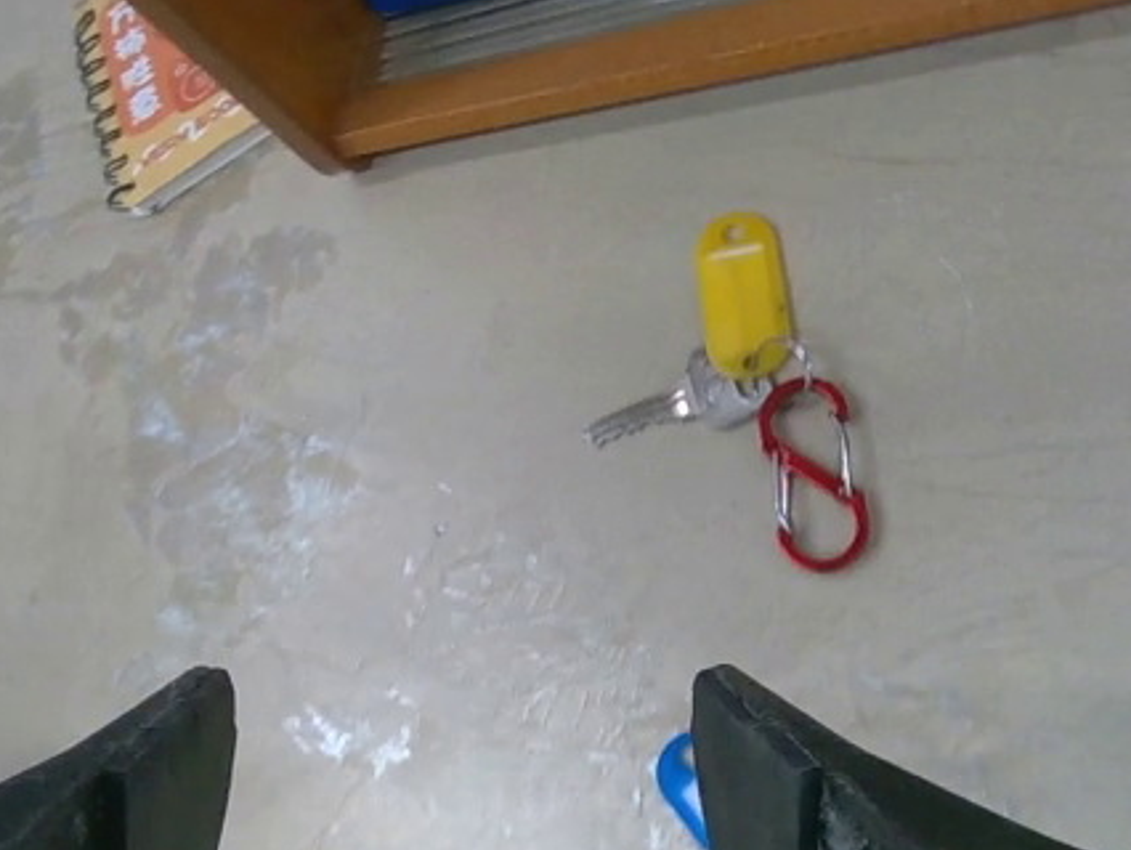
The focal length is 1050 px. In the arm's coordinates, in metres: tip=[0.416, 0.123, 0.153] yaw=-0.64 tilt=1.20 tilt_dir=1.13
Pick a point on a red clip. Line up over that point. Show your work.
Red clip: at (789, 463)
Spot straight below the gripper: (705, 757)
Error right in the image ≈ 0.029 m
Error up in the image ≈ 0.073 m
Image right, in the arm's axes = (cos(yaw), sin(yaw)) = (cos(-0.64), sin(-0.64)) = (0.802, -0.597)
Image up, in the arm's axes = (-sin(yaw), cos(yaw)) = (0.597, 0.802)
Move = error right × image right + error up × image up = 0.029 × (0.802, -0.597) + 0.073 × (0.597, 0.802) = (0.067, 0.041) m
Target = tip + move = (0.416, 0.123) + (0.067, 0.041) = (0.483, 0.164) m
Distance to move = √(0.067² + 0.041²) = 0.079 m
Lined up before moving (within 0.02 m)? 0.079 ≥ 0.02, so no
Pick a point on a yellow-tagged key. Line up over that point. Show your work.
Yellow-tagged key: at (744, 282)
Spot straight below the gripper: (705, 757)
Error right in the image ≈ 0.022 m
Error up in the image ≈ 0.126 m
Image right, in the arm's axes = (cos(yaw), sin(yaw)) = (cos(-0.64), sin(-0.64)) = (0.802, -0.597)
Image up, in the arm's axes = (-sin(yaw), cos(yaw)) = (0.597, 0.802)
Move = error right × image right + error up × image up = 0.022 × (0.802, -0.597) + 0.126 × (0.597, 0.802) = (0.093, 0.088) m
Target = tip + move = (0.416, 0.123) + (0.093, 0.088) = (0.509, 0.211) m
Distance to move = √(0.093² + 0.088²) = 0.128 m
Lined up before moving (within 0.02 m)? 0.128 ≥ 0.02, so no
